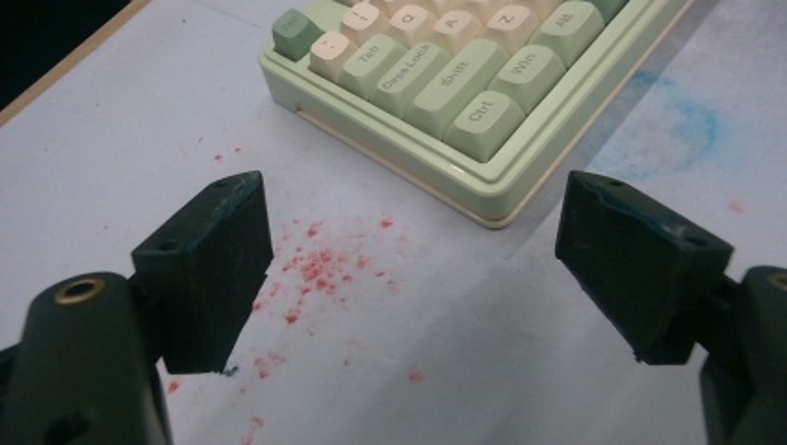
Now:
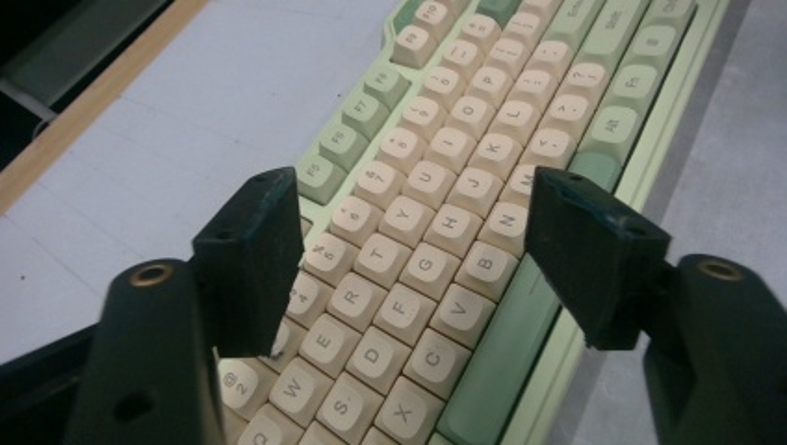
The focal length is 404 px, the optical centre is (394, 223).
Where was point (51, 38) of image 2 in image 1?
out of view
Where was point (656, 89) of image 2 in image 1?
out of view
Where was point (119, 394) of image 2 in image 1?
on the gripper
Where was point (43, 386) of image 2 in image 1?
on the gripper
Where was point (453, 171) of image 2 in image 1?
out of view
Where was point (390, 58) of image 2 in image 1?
out of view
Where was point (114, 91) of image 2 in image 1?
out of view
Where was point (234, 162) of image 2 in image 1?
out of view
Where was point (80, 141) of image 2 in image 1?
out of view
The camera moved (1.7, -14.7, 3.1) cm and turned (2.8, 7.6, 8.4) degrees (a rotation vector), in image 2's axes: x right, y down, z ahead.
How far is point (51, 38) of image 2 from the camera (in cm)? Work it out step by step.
Same point in image 1: out of view, so can't triangulate
Depth by eye ≈ 123.4 cm
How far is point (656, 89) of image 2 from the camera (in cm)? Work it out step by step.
Same point in image 1: out of view, so can't triangulate
Depth by eye ≈ 16.6 cm
